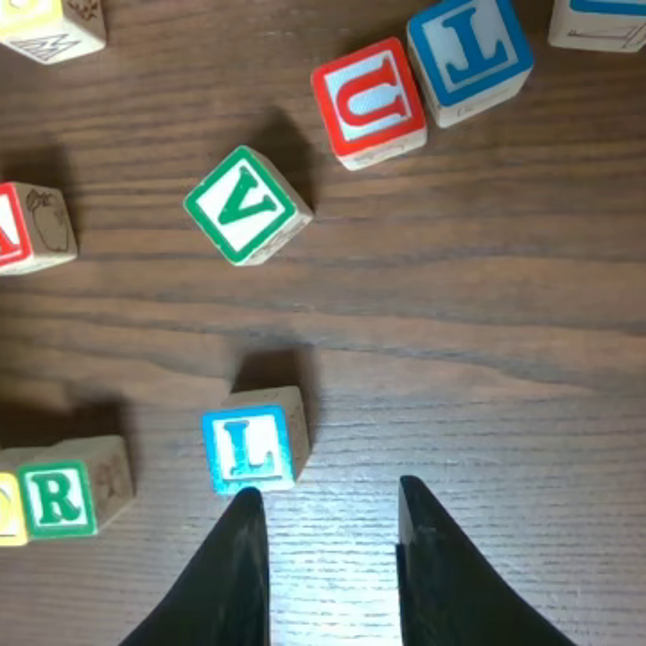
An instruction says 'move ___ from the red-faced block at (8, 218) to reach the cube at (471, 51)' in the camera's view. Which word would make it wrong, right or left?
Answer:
left
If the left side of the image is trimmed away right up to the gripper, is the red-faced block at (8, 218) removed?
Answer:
yes
